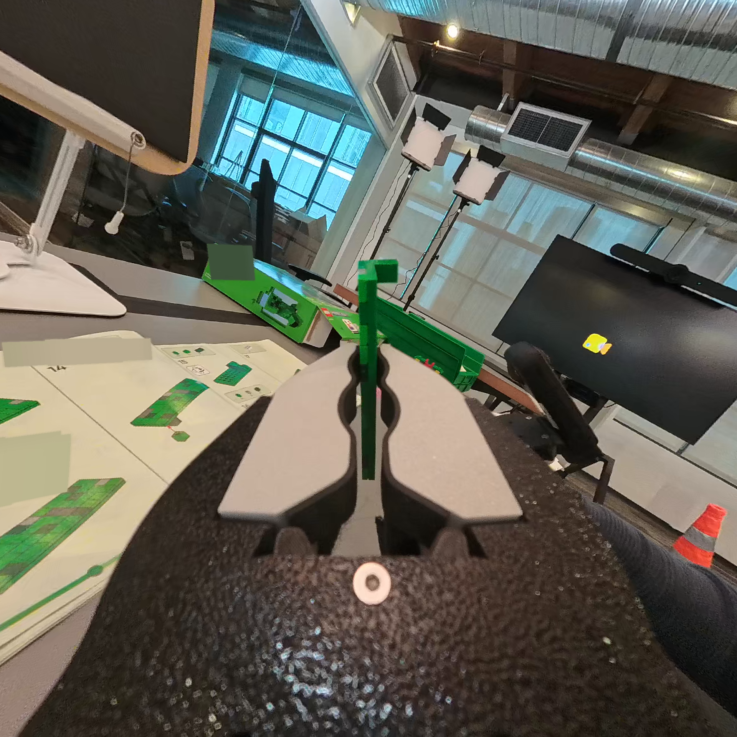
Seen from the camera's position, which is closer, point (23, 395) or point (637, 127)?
point (23, 395)

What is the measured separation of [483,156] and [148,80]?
2213mm

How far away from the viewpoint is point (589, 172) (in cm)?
302.6

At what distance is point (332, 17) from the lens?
2579 millimetres

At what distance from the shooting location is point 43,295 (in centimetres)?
28.5

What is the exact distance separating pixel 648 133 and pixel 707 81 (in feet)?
4.62

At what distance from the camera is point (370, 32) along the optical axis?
2.94 m

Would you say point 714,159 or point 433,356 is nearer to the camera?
point 433,356

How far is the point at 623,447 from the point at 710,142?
9.695 feet

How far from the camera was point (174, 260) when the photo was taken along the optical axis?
3.07m

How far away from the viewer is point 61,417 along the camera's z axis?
0.18 metres

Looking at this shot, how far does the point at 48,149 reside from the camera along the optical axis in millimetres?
2587

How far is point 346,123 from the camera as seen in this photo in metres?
4.29

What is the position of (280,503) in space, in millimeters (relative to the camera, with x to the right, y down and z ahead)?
(-19, 28, 65)

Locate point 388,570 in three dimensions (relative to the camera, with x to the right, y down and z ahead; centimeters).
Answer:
(0.3, 3.3, 5.1)

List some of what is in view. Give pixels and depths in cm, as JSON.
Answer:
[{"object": "thin green brick-built plate", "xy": [369, 319], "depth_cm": 10.9}]

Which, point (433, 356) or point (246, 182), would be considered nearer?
point (433, 356)

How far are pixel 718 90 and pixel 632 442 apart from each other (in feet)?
10.09
